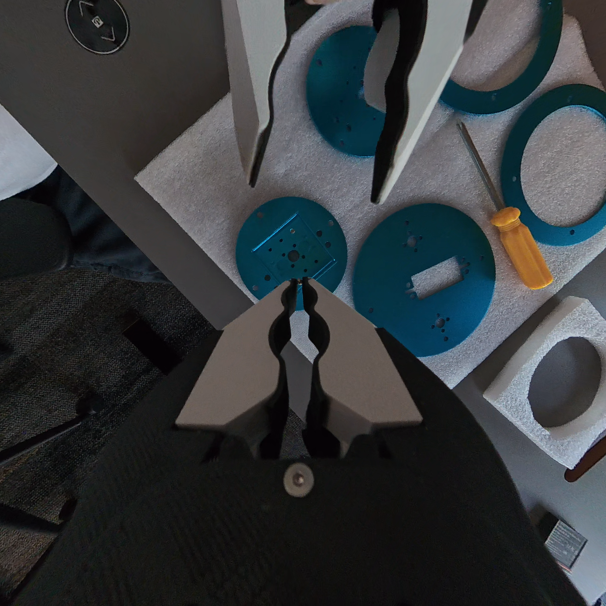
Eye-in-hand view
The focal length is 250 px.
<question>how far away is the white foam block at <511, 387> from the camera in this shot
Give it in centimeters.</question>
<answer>About 21.5 cm from the camera.</answer>
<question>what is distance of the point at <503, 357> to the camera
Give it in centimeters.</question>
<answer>Maybe 22.7 cm.</answer>
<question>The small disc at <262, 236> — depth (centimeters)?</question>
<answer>The depth is 17.8 cm.</answer>
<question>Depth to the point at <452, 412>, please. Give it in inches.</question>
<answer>2.6 in or so.</answer>
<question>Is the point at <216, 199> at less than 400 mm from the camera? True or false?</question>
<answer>true</answer>
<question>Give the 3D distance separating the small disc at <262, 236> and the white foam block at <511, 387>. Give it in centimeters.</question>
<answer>Around 24.0 cm.</answer>
